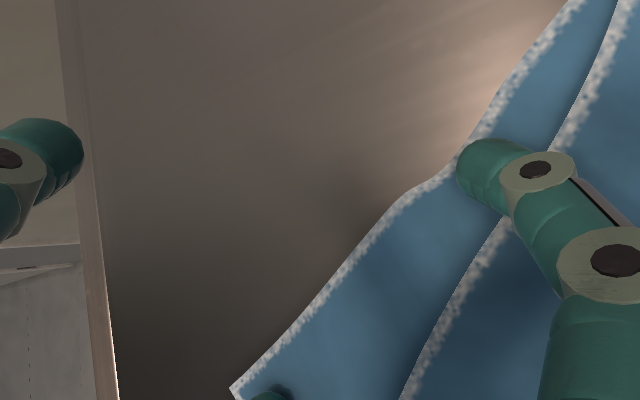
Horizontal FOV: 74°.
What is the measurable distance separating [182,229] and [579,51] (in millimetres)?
173

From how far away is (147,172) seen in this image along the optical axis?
221mm

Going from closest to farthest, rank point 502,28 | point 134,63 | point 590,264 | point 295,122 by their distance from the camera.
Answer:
point 590,264 → point 502,28 → point 295,122 → point 134,63

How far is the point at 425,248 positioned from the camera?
13.8 centimetres

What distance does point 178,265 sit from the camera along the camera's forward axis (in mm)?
207

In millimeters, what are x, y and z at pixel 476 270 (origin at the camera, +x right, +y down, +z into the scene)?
(45, 20, 124)

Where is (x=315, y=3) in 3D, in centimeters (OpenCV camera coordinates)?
(-0.2, -7.7, 16.7)

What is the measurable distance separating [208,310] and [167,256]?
0.037 metres

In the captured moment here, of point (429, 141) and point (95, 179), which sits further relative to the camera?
point (95, 179)

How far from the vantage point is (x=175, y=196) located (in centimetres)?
20.9

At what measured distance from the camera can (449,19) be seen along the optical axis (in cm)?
13.8

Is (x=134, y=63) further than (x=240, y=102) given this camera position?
Yes

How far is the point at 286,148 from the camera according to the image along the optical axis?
0.173 m

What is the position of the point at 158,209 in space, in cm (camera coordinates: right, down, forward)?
(-8.2, 0.5, 21.6)

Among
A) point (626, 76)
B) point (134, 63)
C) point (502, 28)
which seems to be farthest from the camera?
point (134, 63)

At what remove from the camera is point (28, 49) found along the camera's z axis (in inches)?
17.97

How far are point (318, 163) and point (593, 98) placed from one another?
90 millimetres

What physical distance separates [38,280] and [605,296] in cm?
327.3

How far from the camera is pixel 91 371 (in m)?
2.375

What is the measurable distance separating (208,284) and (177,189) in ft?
0.162

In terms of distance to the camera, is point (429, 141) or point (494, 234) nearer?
point (494, 234)

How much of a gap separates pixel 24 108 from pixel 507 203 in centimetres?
66.7

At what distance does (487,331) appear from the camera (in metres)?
0.124
